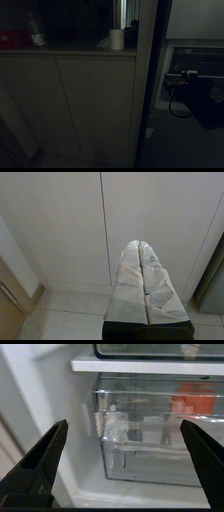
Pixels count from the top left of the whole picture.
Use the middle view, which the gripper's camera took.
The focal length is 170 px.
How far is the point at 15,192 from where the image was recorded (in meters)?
0.752

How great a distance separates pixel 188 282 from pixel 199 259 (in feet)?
0.690

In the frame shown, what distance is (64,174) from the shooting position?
0.658 m

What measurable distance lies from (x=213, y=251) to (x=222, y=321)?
55.7 centimetres

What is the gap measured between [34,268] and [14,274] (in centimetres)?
15.3

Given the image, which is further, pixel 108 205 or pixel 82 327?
pixel 82 327

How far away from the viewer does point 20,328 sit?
1.083 metres

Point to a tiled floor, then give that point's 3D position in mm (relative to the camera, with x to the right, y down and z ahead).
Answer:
(75, 315), at (-246, 401, 1136)

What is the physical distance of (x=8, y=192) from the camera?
0.755 metres

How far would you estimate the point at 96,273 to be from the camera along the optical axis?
1.073 m

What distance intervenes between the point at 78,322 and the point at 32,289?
387 mm

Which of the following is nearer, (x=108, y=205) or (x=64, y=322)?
(x=108, y=205)

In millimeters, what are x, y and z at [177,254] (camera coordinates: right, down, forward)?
(345, -7, 851)

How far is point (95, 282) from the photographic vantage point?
1145 mm

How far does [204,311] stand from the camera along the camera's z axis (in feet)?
3.457

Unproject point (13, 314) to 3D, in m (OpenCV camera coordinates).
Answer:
(-0.580, 0.349, 1.016)

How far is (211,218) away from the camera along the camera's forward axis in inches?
27.02
